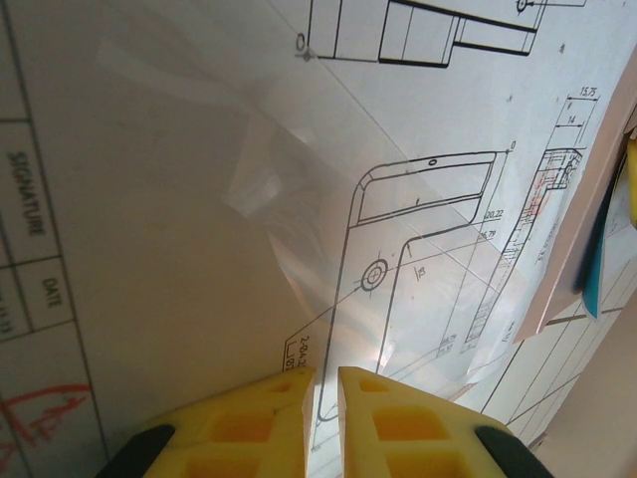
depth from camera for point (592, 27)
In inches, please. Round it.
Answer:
Around 4 inches.
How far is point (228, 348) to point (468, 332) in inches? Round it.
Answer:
Around 4 inches.
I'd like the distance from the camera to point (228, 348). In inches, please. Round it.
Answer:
Around 3 inches.
